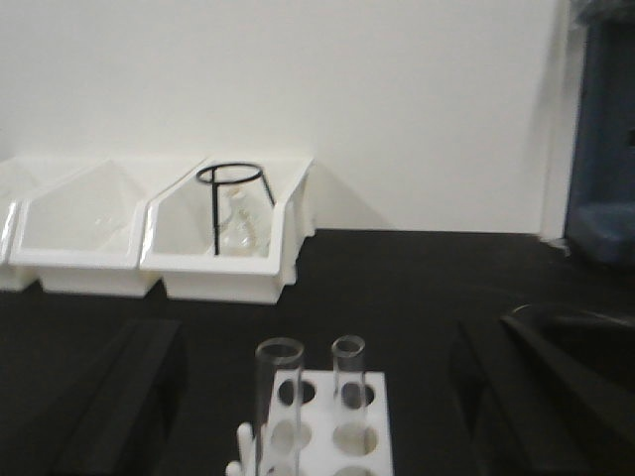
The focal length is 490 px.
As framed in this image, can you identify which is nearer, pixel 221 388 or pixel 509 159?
pixel 221 388

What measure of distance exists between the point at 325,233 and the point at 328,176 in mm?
83

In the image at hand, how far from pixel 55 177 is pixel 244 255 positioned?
36.3 centimetres

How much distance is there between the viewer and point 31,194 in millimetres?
604

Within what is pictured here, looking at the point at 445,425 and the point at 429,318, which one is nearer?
the point at 445,425

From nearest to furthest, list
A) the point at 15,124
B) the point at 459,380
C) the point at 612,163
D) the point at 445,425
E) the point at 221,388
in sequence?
the point at 459,380
the point at 445,425
the point at 221,388
the point at 612,163
the point at 15,124

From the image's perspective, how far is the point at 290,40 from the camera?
63.7 centimetres

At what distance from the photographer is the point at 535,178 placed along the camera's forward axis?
65.6 cm

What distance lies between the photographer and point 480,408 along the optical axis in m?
0.090

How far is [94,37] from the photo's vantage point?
26.55 inches

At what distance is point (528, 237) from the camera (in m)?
0.669

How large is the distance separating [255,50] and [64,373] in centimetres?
43.9

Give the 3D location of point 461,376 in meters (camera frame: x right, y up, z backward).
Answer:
(0.029, -0.031, -0.100)

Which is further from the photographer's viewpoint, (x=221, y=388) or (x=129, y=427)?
(x=221, y=388)

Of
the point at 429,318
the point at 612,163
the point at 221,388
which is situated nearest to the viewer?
the point at 221,388

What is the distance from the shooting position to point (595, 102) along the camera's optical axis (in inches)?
22.89

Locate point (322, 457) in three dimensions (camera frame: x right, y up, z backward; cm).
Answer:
(0.3, -11.5, -24.2)

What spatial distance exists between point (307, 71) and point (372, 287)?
29.4 cm

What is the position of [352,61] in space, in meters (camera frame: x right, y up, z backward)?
(0.046, 0.207, -0.636)

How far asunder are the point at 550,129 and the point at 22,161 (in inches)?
29.84

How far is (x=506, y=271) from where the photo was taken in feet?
1.936

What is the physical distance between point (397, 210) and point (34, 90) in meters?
0.552

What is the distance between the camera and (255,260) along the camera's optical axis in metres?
0.511
